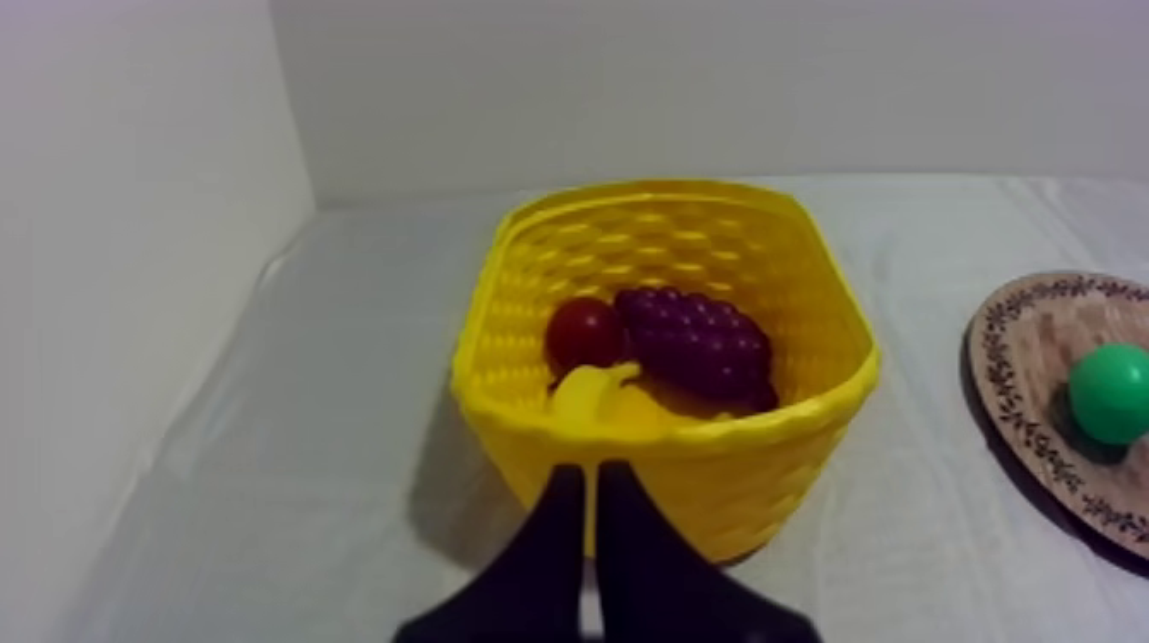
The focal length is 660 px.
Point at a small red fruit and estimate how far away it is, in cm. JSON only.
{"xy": [582, 330], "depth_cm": 41.2}
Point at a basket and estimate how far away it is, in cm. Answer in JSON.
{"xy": [667, 454], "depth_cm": 23.1}
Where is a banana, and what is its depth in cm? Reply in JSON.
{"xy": [594, 401], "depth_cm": 37.4}
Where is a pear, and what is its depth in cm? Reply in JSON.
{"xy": [1113, 394], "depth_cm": 29.1}
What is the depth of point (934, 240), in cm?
52.3
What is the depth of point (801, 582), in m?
0.289
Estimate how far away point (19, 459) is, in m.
0.277
